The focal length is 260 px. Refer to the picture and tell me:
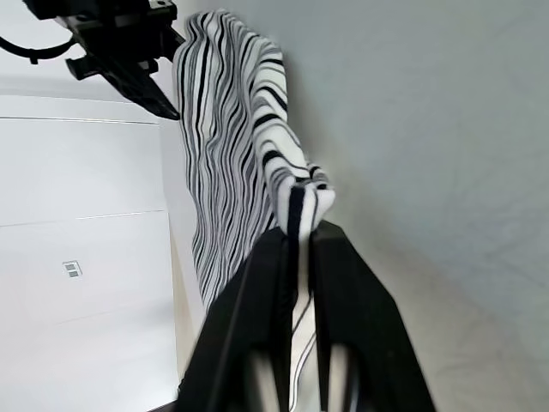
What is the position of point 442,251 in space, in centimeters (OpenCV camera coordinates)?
(4.7, 0.9, 7.8)

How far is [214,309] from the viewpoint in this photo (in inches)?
2.38

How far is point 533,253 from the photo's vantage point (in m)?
0.066

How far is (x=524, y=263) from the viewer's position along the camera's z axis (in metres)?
0.067

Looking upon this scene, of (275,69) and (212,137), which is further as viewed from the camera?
(212,137)

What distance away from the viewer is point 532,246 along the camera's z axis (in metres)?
0.066

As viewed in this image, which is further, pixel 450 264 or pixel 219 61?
pixel 219 61

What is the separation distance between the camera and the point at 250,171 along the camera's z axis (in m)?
0.154

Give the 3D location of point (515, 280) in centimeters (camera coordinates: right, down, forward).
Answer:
(6.1, 1.6, 6.8)

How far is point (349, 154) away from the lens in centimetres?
10.3

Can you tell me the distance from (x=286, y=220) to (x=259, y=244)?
1.2 centimetres

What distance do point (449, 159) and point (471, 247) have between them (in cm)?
2.6

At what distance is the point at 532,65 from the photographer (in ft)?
0.205

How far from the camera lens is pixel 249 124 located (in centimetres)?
14.9

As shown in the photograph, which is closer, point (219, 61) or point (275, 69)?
point (275, 69)

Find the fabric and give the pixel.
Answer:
(223, 129)
